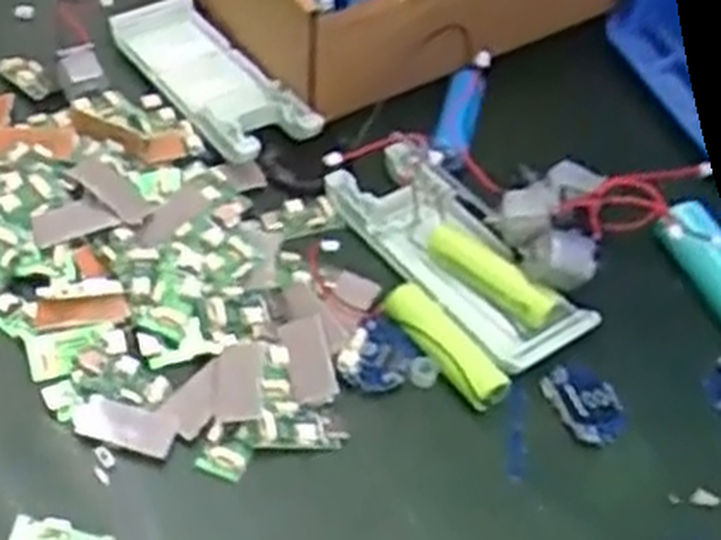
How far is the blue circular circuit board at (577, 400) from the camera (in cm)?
36.1
